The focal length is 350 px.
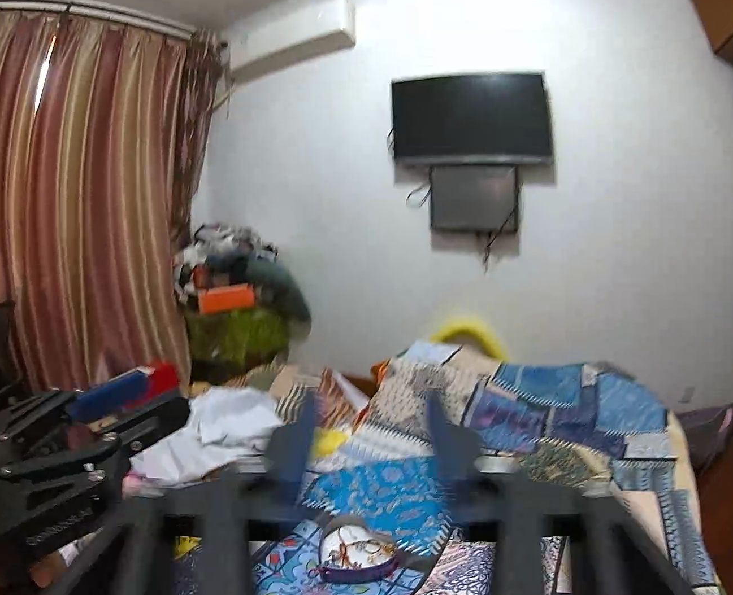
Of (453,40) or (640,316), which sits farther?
(453,40)

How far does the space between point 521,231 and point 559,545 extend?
1.37m

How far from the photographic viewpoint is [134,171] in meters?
1.57

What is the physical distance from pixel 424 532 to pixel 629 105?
70.52 inches

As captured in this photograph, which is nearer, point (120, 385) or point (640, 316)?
point (120, 385)

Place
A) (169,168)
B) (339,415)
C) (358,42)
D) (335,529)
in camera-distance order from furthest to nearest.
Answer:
1. (169,168)
2. (358,42)
3. (339,415)
4. (335,529)

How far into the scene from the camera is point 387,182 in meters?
1.66

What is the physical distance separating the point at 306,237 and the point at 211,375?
0.94 metres

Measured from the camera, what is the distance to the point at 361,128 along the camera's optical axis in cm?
165.7

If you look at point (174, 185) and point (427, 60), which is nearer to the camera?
point (427, 60)

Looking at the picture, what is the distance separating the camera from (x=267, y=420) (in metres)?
1.02

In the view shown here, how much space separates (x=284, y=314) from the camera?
6.477ft

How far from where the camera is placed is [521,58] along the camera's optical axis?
4.088 feet

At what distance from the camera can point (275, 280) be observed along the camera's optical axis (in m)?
1.77

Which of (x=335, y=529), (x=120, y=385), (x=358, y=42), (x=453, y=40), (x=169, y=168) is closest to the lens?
(x=120, y=385)

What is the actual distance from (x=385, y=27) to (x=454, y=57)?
439mm

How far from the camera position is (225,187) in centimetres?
210.1

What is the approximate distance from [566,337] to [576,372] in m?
0.67

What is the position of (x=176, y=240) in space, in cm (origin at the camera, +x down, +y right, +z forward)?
(-37.7, -122.0, 199.6)

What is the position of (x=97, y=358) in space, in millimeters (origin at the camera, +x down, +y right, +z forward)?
(300, -1401, 1400)

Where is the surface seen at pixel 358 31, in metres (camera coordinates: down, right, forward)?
(-1.489, -0.045, 1.536)

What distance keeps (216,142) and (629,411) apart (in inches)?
101.88

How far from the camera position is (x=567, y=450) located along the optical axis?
546 mm
